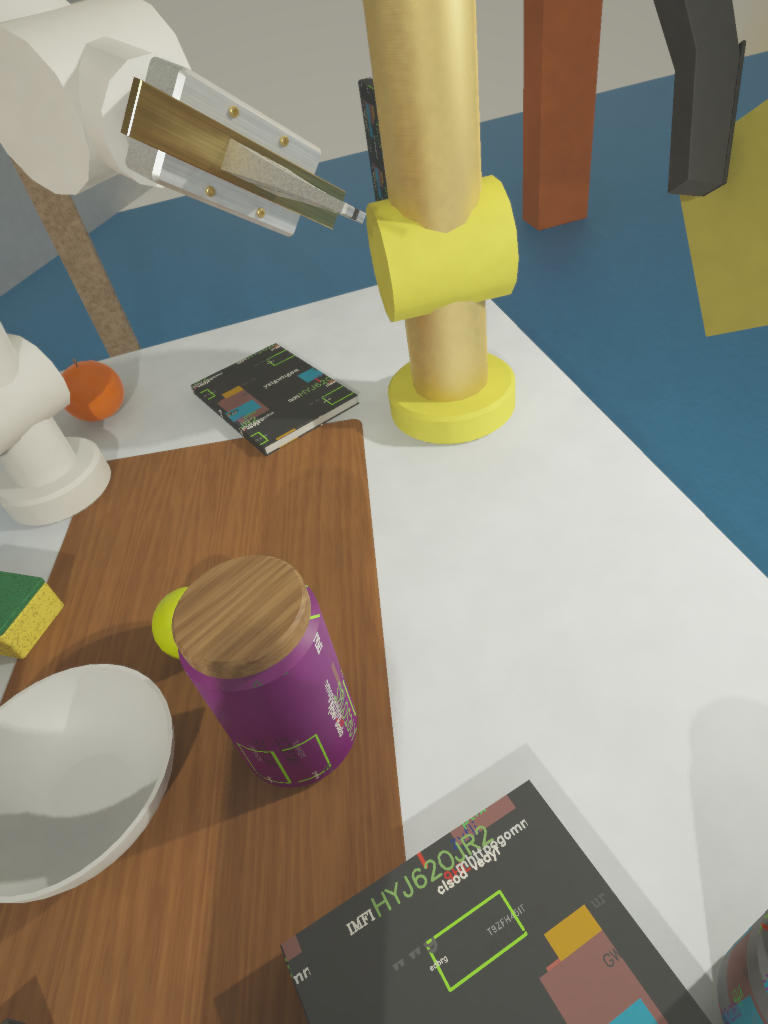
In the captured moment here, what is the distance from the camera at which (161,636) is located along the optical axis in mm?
474

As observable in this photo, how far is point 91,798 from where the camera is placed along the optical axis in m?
0.433

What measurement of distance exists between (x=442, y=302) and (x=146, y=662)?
1.296ft

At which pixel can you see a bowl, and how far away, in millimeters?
(78, 776), 446 millimeters

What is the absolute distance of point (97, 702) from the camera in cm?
46.5

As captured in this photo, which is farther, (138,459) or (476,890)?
(138,459)

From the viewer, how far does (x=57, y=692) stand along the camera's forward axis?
45.8 cm

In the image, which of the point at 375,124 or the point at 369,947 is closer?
the point at 369,947

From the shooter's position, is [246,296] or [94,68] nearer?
[94,68]

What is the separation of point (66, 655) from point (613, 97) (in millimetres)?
5337

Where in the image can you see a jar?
[267,668]

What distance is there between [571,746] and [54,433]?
1.808 ft

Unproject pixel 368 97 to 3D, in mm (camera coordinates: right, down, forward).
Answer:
(-42, -1119, 1725)

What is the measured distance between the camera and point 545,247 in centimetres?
293.2

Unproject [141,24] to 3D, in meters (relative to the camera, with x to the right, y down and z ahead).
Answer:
(-0.139, -0.279, 0.366)

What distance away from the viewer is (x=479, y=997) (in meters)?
0.309

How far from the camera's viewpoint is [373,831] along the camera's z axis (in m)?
0.395

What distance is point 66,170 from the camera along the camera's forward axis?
1.213 ft

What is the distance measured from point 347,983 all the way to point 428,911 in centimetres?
5.2
